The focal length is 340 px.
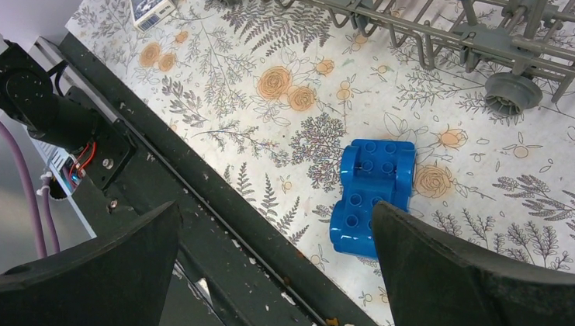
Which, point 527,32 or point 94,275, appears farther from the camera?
point 527,32

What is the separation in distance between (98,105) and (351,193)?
1.328 feet

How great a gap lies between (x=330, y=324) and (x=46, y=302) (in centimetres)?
25.4

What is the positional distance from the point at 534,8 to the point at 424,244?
0.464ft

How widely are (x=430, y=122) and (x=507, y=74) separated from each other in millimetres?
66

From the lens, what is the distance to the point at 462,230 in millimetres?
252

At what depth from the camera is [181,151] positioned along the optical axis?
39.4 centimetres

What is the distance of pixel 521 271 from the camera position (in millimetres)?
73

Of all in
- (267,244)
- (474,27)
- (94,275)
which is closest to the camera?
(94,275)

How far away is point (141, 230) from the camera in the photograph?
0.347 feet

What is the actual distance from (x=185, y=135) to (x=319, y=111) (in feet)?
0.54

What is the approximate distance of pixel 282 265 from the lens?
307 mm

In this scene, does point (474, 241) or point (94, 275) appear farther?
point (474, 241)

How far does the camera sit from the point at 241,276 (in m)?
0.31

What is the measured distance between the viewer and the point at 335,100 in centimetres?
32.7

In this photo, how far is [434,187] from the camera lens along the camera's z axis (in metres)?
0.27

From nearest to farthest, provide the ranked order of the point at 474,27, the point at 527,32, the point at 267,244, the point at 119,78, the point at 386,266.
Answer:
the point at 386,266 → the point at 527,32 → the point at 474,27 → the point at 267,244 → the point at 119,78

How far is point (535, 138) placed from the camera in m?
0.25

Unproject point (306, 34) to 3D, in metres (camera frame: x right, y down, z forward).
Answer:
(0.021, -0.138, 0.364)

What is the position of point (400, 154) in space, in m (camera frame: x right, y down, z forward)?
(0.086, -0.007, 0.260)

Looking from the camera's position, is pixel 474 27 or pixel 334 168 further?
pixel 334 168

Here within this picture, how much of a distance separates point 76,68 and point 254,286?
1.653 feet

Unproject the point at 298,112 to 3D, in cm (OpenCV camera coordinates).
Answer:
(1.1, -5.0, 33.9)
